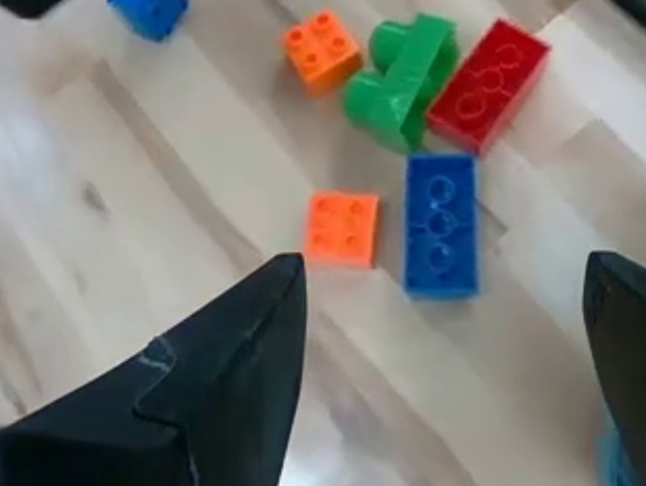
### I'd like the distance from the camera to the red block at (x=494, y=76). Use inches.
13.0 in, roughly.

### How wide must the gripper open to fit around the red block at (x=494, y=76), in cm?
Around 3.4 cm across.

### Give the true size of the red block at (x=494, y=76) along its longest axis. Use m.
Roughly 0.067 m.

